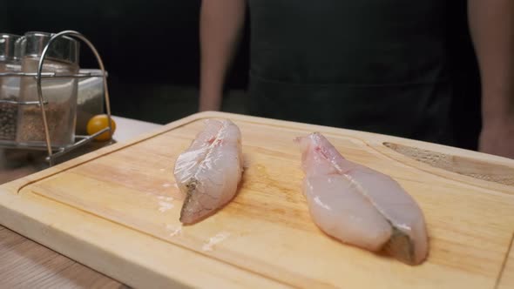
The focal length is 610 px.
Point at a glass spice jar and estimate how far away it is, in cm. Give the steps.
Pixel: (50, 90)
Opposite edges: (45, 144), (50, 34)
Span in the image = sqrt((50 - 45)^2 + (144 - 34)^2) = 110 px
Real span ≈ 10.5 cm
Distance = focal length * real span / span in the image = 610 * 10.5 / 110 = 58.2 cm
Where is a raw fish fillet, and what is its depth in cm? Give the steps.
Pixel: (360, 204)
Opposite edges: (297, 141), (424, 256)
Span in the image = sqrt((424 - 297)^2 + (256 - 141)^2) = 171 px
Real span ≈ 12.4 cm
Distance = focal length * real span / span in the image = 610 * 12.4 / 171 = 44.2 cm
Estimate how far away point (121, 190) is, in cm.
49.1
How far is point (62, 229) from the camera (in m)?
0.442
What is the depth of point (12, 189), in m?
0.483
